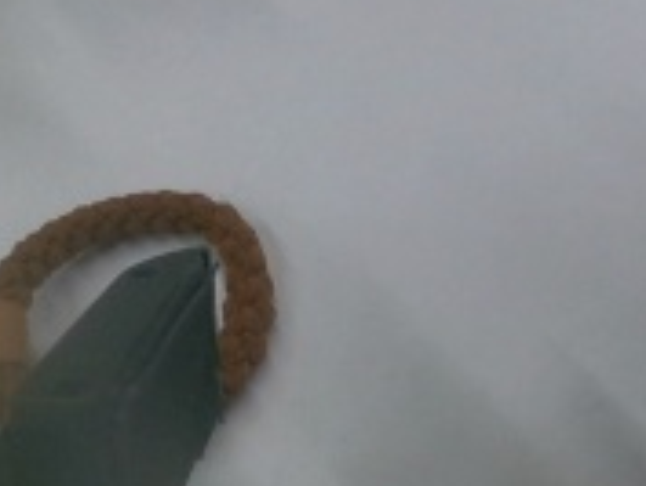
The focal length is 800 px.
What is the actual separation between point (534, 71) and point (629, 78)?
0.78 inches

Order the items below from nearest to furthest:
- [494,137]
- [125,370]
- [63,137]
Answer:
[125,370]
[494,137]
[63,137]

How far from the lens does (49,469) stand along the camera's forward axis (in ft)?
0.224

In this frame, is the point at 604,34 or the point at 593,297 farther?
the point at 604,34

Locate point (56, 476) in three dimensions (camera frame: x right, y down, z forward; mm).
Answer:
(-22, 20, 68)

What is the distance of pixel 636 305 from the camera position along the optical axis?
133mm

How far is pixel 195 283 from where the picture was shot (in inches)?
3.65

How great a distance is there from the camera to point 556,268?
0.140 m

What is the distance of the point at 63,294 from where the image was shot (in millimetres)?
154

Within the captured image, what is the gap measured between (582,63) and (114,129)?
0.103m

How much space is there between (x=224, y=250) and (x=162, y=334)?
0.222 ft

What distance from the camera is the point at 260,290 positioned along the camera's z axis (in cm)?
14.2

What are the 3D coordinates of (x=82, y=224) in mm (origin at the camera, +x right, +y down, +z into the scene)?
(-45, -3, 155)

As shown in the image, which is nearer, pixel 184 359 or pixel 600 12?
pixel 184 359

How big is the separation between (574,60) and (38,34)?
0.130 meters

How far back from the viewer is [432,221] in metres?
0.150

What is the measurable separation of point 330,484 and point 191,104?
0.093 meters

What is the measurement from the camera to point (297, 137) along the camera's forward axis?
16.8cm

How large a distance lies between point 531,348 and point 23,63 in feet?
0.458

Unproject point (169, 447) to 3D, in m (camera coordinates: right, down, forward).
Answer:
(-0.015, 0.020, 0.081)

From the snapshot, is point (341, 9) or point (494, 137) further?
point (341, 9)

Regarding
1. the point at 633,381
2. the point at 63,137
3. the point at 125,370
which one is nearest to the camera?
the point at 125,370

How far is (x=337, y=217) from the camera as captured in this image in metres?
0.154
